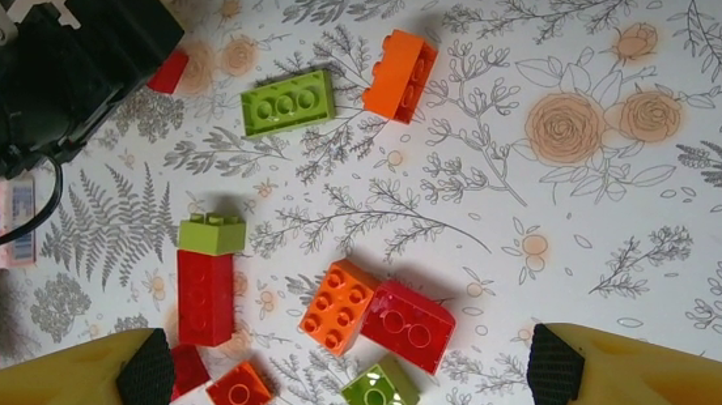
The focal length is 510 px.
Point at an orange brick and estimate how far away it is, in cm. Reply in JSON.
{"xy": [334, 315], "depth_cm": 30.5}
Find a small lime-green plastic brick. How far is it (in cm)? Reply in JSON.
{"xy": [212, 234], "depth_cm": 32.9}
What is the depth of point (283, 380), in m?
0.339
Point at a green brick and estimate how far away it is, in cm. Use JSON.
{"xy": [298, 102], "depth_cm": 33.1}
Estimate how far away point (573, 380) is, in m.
0.078
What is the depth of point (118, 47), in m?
0.277
